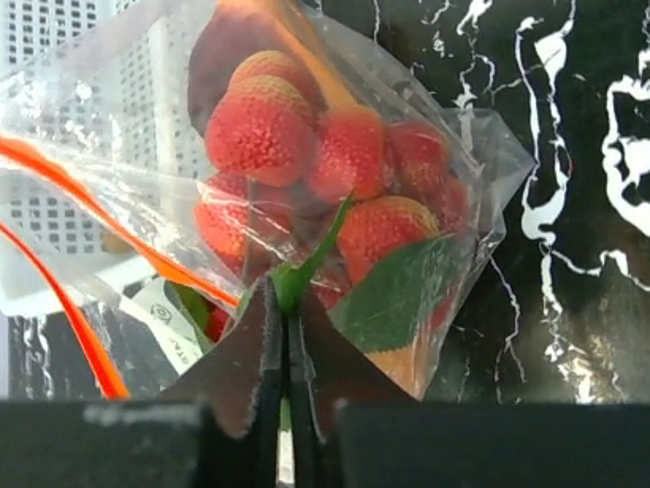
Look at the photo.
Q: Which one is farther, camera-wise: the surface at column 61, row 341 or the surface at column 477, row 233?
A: surface at column 61, row 341
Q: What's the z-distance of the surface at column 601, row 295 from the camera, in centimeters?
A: 26.8
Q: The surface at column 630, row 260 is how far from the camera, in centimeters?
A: 26.0
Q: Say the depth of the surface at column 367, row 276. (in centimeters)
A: 19.6
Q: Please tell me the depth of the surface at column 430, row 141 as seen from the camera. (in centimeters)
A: 24.9
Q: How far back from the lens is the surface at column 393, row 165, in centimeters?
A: 23.3
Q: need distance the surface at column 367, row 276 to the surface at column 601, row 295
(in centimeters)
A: 12.6
